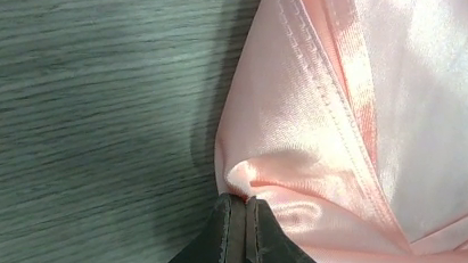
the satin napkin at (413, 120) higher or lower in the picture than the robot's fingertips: higher
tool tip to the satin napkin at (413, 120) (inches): 3.3
